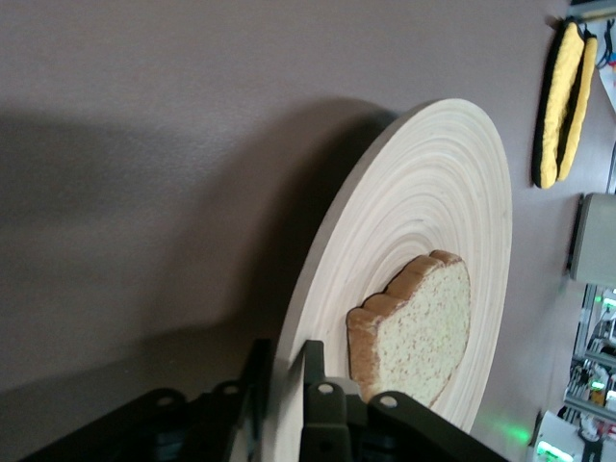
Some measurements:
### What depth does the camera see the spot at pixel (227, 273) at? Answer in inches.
7in

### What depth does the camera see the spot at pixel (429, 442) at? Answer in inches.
4in

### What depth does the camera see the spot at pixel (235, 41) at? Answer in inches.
6in

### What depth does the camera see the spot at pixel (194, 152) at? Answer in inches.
6in

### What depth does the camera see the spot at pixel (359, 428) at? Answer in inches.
4in

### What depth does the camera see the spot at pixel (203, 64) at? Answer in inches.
6in

